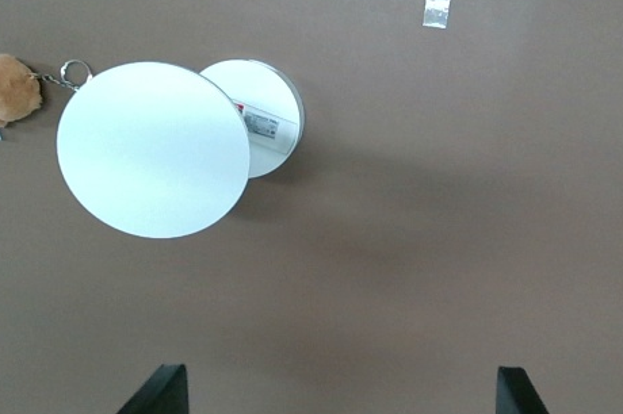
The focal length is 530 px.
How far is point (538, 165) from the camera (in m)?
0.569
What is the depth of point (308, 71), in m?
0.539
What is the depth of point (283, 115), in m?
0.519
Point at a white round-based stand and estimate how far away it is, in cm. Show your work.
Pixel: (266, 96)
Endpoints: (238, 60), (285, 159)
Apparent size = sqrt((285 - 238)^2 + (159 - 60)^2) = 110 px
True size: about 10.6 cm
Distance from the camera = focal length * true size / apparent size = 530 * 10.6 / 110 = 51.1 cm
